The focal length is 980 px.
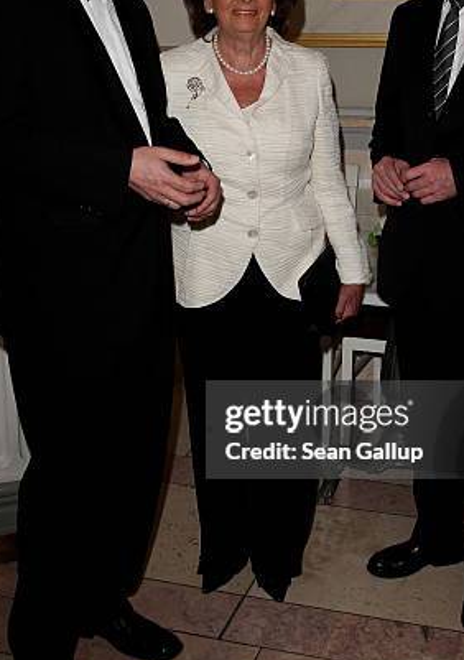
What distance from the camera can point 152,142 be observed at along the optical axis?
2258 mm

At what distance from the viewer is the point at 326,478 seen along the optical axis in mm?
3576

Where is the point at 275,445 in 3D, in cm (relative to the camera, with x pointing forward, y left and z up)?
(312, -14, -36)

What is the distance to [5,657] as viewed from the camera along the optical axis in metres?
2.61

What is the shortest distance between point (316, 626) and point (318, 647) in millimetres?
105

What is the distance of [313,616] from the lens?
2811mm

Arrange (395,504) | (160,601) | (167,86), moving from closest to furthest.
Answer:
(167,86), (160,601), (395,504)

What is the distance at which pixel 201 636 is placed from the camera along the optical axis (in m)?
2.71

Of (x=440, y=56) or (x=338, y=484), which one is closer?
(x=440, y=56)

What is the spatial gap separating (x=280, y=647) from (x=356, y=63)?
2385 mm

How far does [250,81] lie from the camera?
2500 mm

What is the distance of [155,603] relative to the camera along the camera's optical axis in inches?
114

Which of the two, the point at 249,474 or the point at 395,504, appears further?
the point at 395,504

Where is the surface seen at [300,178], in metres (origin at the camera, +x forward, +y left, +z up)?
(2.56, -0.18, 0.40)

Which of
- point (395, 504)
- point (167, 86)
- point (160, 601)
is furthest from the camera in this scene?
point (395, 504)

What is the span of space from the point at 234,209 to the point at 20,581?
104 centimetres

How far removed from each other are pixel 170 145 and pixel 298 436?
129 cm

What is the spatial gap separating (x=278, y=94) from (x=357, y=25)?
5.28ft

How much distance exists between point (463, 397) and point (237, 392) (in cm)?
65

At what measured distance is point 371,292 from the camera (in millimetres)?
3553

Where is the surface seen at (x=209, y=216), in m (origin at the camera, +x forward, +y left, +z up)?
(2.47, 0.06, 0.29)

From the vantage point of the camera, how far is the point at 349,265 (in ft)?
8.91

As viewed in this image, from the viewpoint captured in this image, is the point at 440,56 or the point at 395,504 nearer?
the point at 440,56
